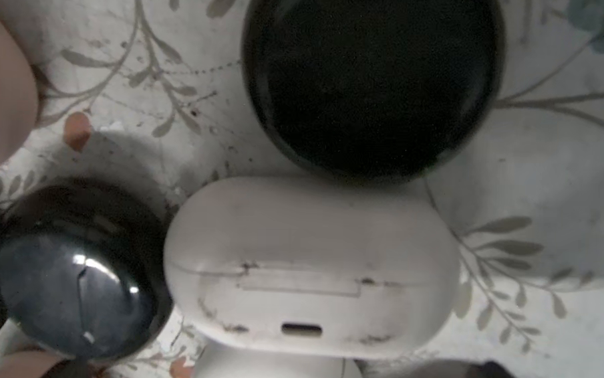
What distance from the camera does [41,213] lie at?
4.23 inches

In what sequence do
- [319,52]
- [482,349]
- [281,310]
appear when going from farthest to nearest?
[482,349]
[281,310]
[319,52]

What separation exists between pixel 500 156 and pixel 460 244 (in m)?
0.02

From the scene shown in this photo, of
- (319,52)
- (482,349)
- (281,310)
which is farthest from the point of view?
(482,349)

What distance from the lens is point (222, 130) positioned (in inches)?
4.35

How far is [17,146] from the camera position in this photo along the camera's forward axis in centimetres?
10.6

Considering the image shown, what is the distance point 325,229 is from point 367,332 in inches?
0.90

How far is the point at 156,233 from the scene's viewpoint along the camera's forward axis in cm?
11.7

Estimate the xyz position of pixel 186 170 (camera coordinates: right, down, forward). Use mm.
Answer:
(-31, -5, 117)

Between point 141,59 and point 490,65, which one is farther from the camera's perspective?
point 141,59

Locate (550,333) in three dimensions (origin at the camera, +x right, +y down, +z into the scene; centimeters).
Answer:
(6.4, 3.4, 12.6)

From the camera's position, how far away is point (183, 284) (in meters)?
0.10

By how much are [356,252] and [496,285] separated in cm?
4.7

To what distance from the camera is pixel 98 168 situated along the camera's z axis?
12.0 cm

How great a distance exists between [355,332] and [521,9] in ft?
0.24

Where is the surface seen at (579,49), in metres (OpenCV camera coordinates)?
(0.057, -0.027, 0.093)

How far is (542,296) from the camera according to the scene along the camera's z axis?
0.12m

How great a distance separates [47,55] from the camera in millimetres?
106

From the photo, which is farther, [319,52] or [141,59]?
[141,59]

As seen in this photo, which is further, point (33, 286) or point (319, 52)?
point (33, 286)

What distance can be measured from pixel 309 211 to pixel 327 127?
2.1cm

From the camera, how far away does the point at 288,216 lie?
0.10 meters

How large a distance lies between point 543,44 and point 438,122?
0.03 metres
